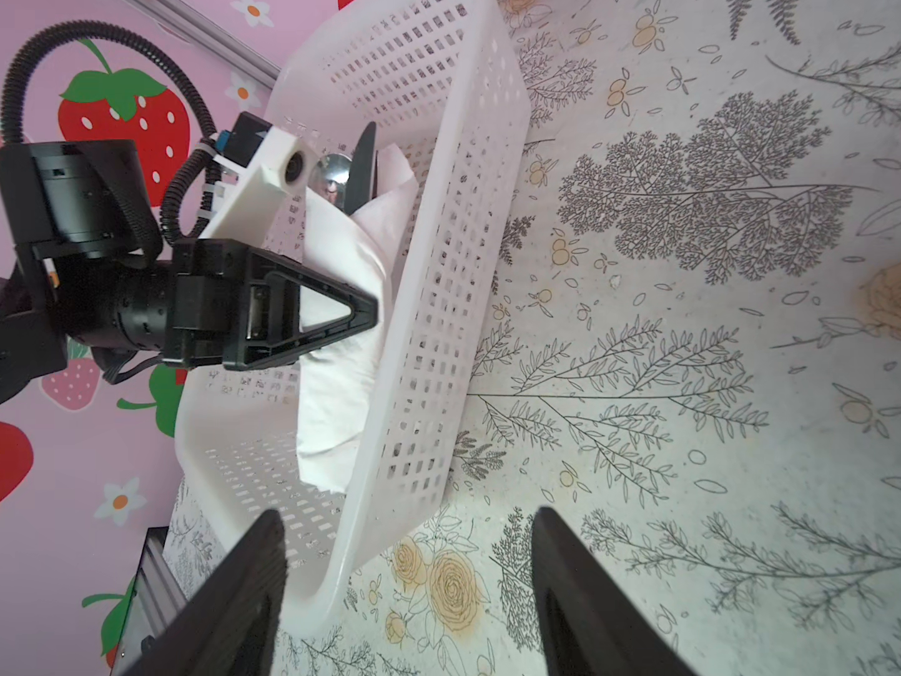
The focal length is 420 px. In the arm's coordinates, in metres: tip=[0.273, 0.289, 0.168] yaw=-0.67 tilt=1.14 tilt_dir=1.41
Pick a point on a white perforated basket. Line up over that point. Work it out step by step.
White perforated basket: pixel (412, 63)
Where the gripper would land: (648, 521)
Error right in the picture ~ -0.080 m
Error up in the picture ~ 0.302 m
Picture right, in the arm's axes = (cos(yaw), sin(yaw)) = (cos(-0.67), sin(-0.67)) = (0.784, -0.621)
Picture up, in the arm's axes = (-sin(yaw), cos(yaw)) = (0.621, 0.784)
Move = error right * picture right + error up * picture up = -0.080 * (0.784, -0.621) + 0.302 * (0.621, 0.784) = (0.125, 0.286) m
New position = tip + move = (0.273, 0.289) + (0.125, 0.286) = (0.398, 0.575) m
Distance to move = sqrt(0.125**2 + 0.286**2) = 0.312 m
Lined up before moving (within 0.02 m)? 0.312 >= 0.02, so no
